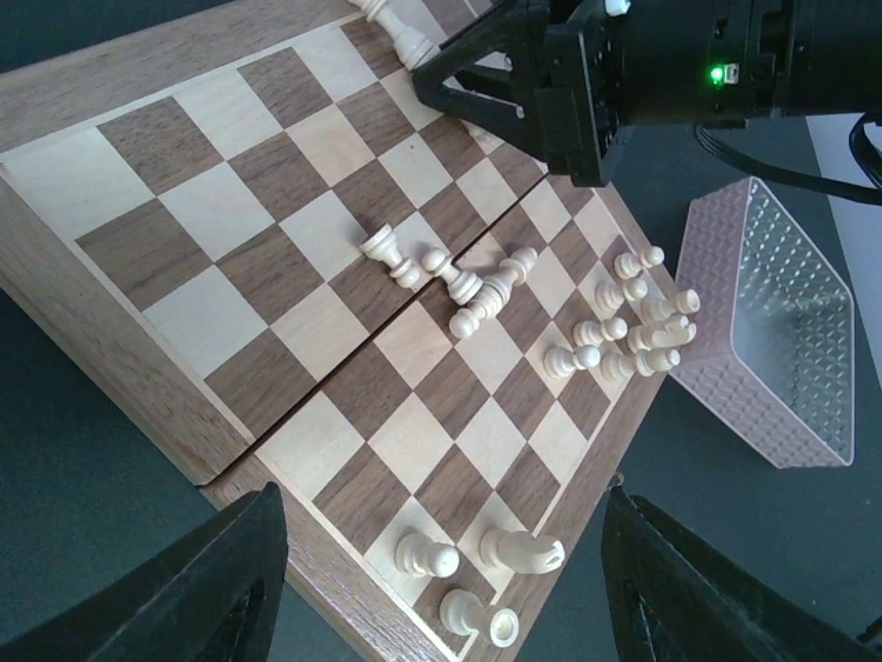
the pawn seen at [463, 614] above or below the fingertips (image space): below
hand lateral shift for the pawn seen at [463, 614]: 0.6 centimeters to the right
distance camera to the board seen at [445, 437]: 23.5 centimeters
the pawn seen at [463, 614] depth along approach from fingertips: 6.9 centimeters
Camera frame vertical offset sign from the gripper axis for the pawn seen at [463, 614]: down
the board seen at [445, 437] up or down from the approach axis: down
